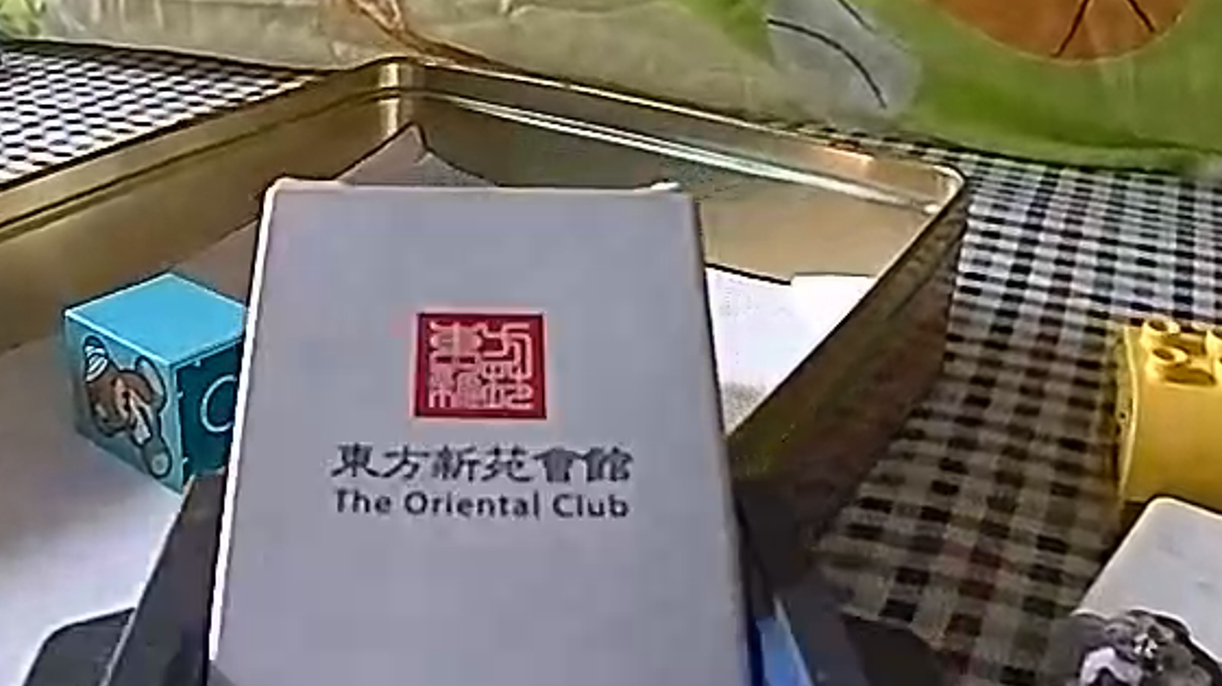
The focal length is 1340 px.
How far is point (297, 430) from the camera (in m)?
0.11
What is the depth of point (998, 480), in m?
0.29
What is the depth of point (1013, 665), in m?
0.23
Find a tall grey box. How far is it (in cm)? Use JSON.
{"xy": [471, 626], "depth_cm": 9.5}
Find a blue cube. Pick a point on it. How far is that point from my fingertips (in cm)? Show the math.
Where the fingertips would meet: at (486, 533), depth ~ 12.9 cm
Blue cube: at (147, 380), depth ~ 27.3 cm
Ahead = object depth - fingertip depth = 27.3 - 12.9 = 14.4 cm
Right of the fingertips ~ -7.0 cm
Down from the fingertips ~ 0.9 cm
Distance = sqrt(ahead**2 + right**2 + down**2) = sqrt(14.4**2 + (-7.0)**2 + 0.9**2) = 16.0 cm
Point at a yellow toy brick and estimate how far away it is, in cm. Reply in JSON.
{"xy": [1190, 417], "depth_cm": 24.8}
